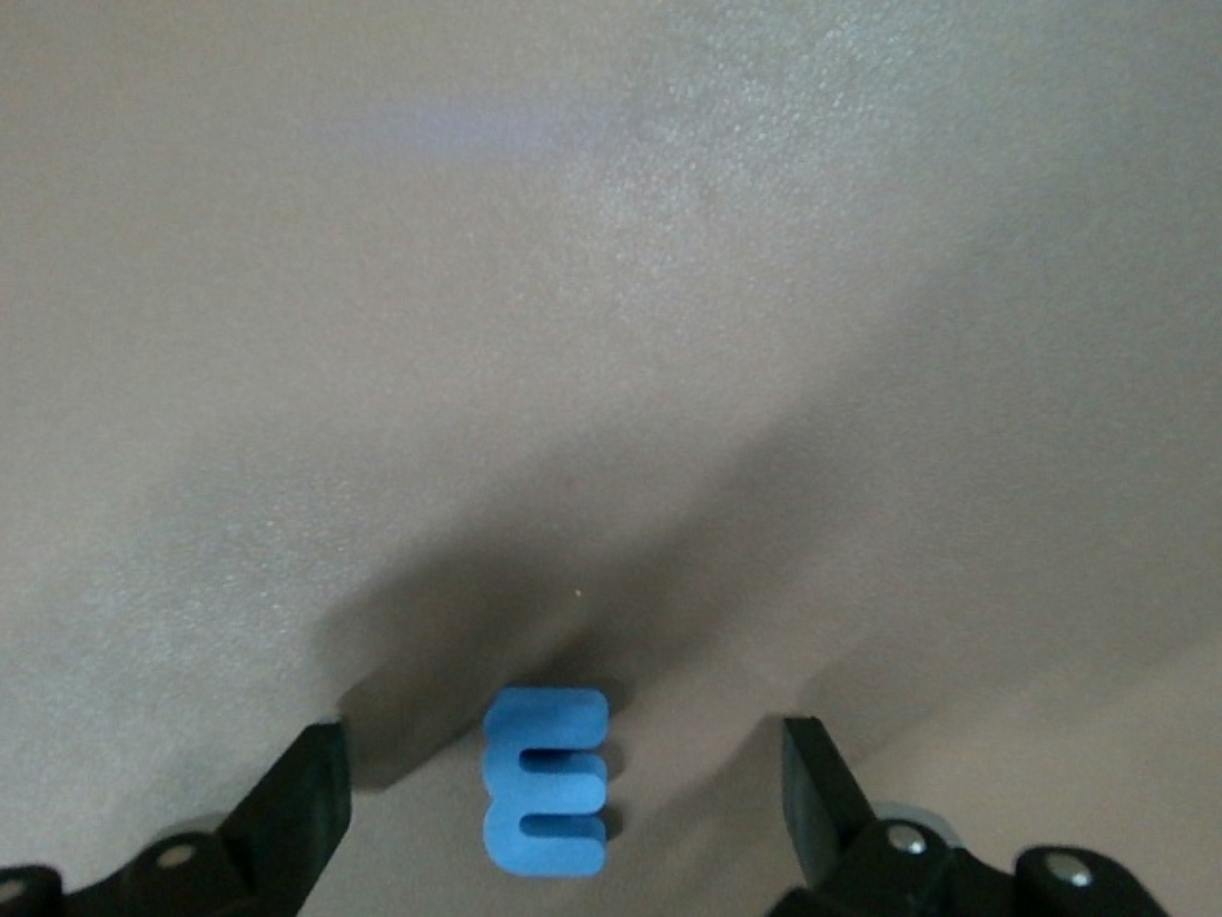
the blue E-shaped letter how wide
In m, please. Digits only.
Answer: 0.024
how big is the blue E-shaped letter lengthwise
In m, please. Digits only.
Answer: 0.038
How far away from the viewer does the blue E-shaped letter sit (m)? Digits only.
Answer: 0.143
